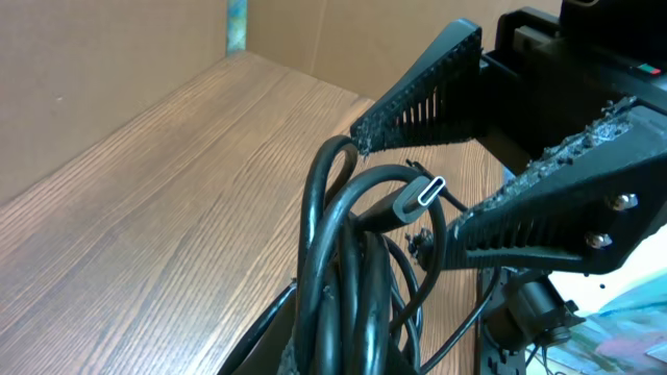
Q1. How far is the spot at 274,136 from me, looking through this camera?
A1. It's 755 millimetres away.

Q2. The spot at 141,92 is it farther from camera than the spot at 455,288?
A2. Yep

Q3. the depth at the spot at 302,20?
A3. The camera is 876 millimetres from the spot at 302,20.

